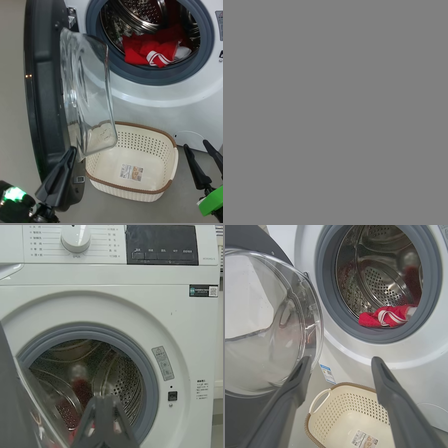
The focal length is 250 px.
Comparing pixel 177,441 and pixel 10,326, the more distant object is pixel 177,441.
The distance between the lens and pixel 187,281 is 492mm.
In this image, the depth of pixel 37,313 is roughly 453mm.
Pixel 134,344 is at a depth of 497mm.
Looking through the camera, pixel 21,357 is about 453mm away.
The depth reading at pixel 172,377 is 517mm.
